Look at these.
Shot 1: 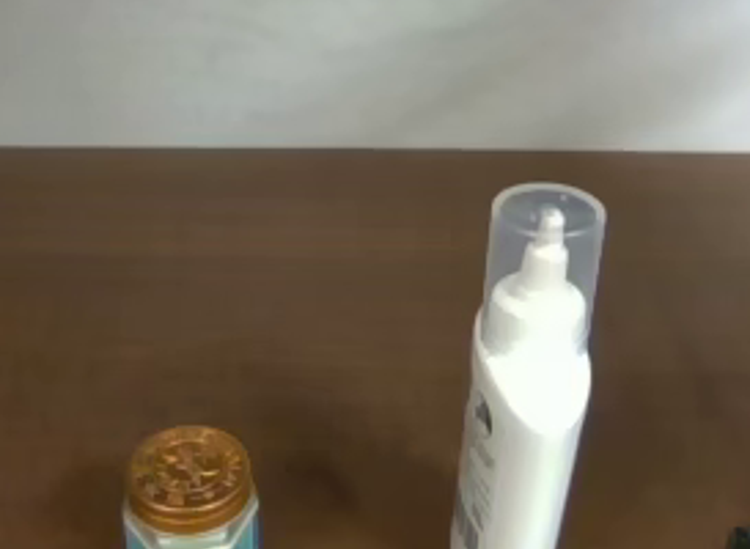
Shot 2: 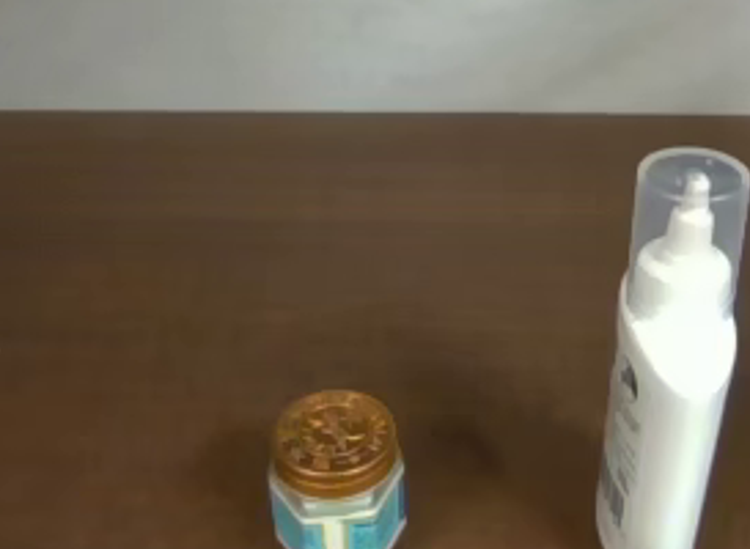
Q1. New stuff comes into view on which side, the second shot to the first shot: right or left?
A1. Right

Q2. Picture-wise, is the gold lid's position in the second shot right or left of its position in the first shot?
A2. Right

